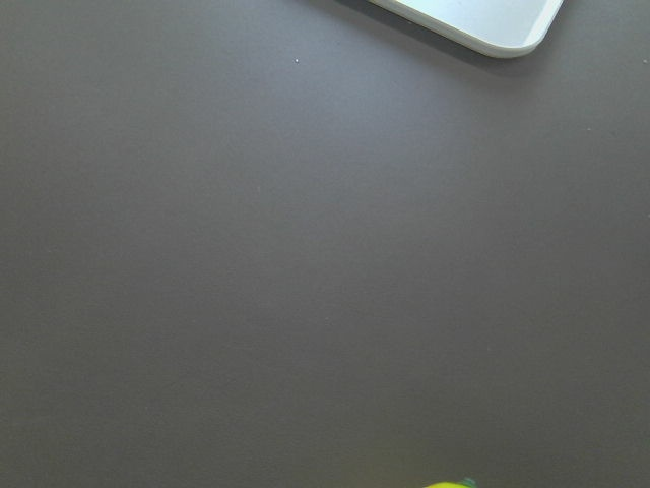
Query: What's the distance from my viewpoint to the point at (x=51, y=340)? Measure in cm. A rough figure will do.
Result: 22 cm
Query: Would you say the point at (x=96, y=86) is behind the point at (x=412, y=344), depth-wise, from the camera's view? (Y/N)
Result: Y
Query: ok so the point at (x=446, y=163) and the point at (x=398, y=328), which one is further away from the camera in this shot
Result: The point at (x=446, y=163)
